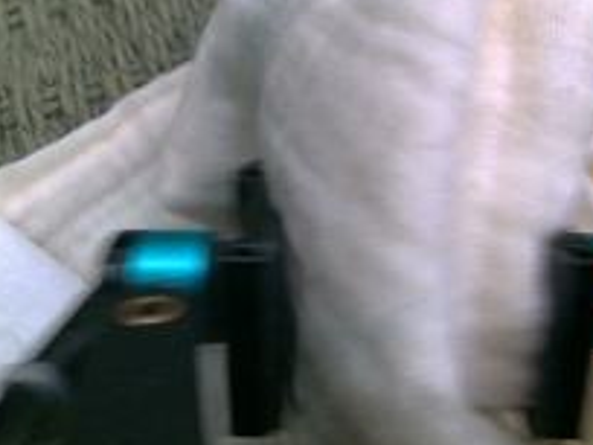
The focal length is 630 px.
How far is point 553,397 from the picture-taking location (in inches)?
3.25

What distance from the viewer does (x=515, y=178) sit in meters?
0.08

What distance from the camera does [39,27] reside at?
155mm

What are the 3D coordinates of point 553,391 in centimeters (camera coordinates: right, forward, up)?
(3.4, 8.2, -2.2)

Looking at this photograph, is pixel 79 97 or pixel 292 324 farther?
pixel 79 97

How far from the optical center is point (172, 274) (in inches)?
3.13

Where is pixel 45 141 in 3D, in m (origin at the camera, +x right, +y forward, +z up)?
(-0.059, 0.149, 0.019)

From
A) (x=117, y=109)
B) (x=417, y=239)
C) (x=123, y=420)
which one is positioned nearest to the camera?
(x=123, y=420)

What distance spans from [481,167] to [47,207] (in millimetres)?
98

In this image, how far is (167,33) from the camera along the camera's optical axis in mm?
152

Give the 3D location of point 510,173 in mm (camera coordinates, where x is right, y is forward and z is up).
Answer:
(28, 82, 7)

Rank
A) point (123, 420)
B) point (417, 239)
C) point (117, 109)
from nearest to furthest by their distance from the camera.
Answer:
1. point (123, 420)
2. point (417, 239)
3. point (117, 109)

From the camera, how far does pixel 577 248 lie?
0.263 ft

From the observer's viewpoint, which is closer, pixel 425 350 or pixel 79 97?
pixel 425 350

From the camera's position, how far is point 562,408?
0.08 m

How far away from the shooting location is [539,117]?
0.08 m

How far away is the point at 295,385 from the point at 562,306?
0.04m

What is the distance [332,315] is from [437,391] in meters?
0.02

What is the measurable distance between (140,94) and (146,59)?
0.01m

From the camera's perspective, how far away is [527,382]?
0.08 meters

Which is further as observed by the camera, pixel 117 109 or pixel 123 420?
pixel 117 109

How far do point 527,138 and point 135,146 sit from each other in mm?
83
